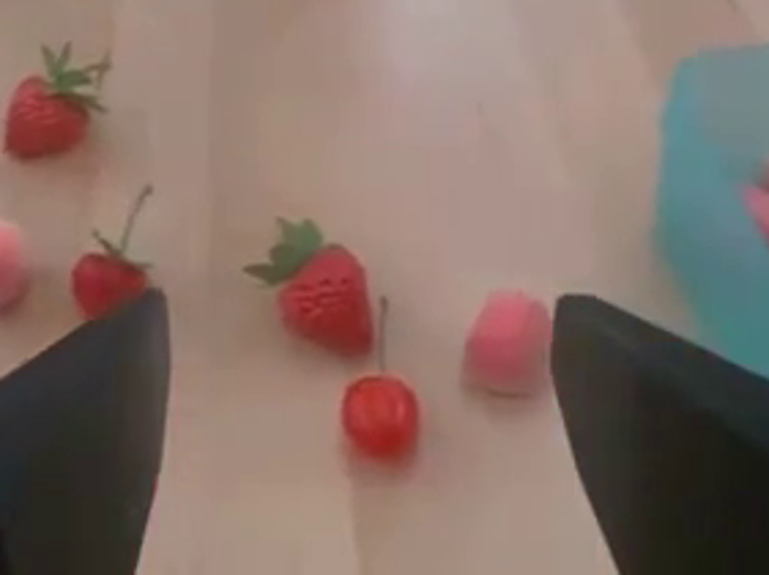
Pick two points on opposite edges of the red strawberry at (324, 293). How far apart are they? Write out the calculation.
Actual size: about 4.4 cm
Edge pixels: (272, 252), (373, 332)
Size in pixels = sqrt((373 - 272)^2 + (332 - 252)^2) = 129 px
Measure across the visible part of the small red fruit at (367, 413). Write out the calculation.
Actual size: about 2.5 cm
Edge pixels: (343, 428), (411, 388)
Size in pixels = sqrt((411 - 343)^2 + (428 - 388)^2) = 79 px
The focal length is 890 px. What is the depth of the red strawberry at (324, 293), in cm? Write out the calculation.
Depth = focal length * actual size / size in pixels = 890 * 4.4 / 129 = 30.4 cm
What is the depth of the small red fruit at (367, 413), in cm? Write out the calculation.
Depth = focal length * actual size / size in pixels = 890 * 2.5 / 79 = 28.2 cm
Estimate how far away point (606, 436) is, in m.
0.092
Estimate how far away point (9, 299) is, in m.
0.327
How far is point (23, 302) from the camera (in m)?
0.333
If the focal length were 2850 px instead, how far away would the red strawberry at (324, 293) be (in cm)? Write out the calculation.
Depth = focal length * actual size / size in pixels = 2850 * 4.4 / 129 = 97.2 cm
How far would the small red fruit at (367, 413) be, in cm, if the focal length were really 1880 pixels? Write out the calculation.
Depth = focal length * actual size / size in pixels = 1880 * 2.5 / 79 = 59.5 cm
